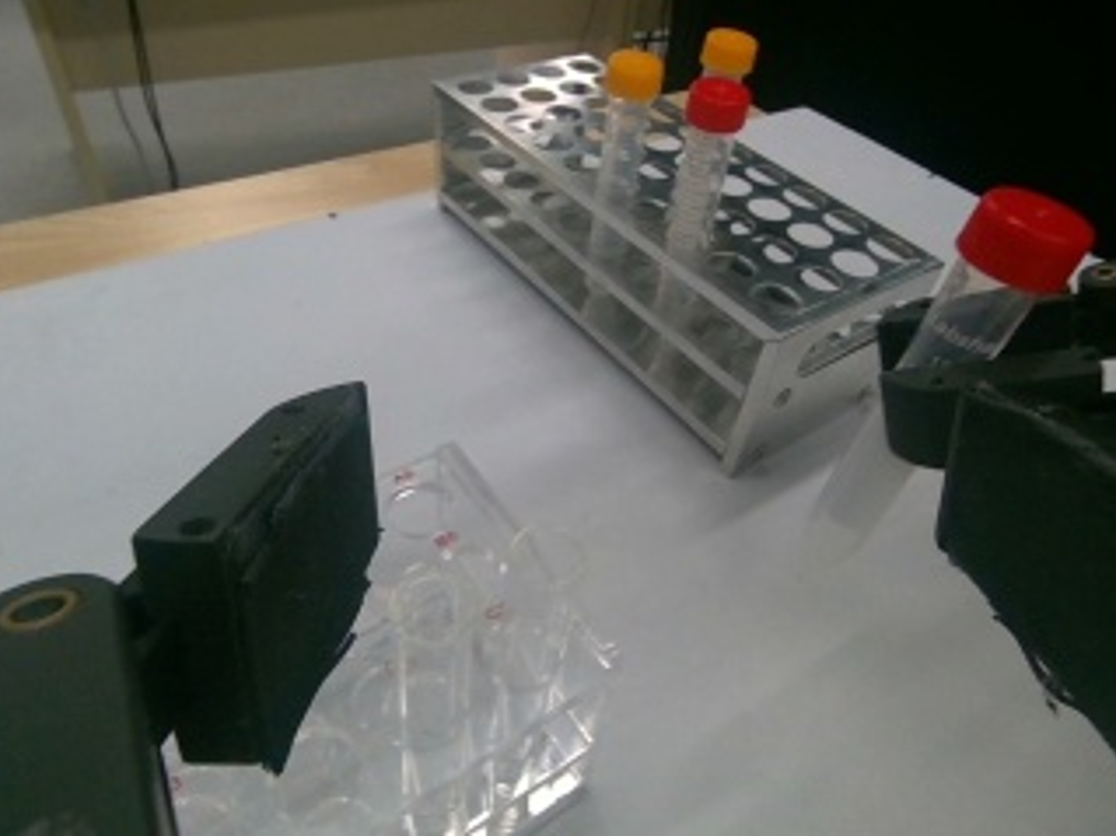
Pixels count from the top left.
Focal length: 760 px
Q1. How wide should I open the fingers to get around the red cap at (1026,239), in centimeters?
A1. about 1.9 cm

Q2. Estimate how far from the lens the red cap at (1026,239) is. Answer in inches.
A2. about 5.2 in

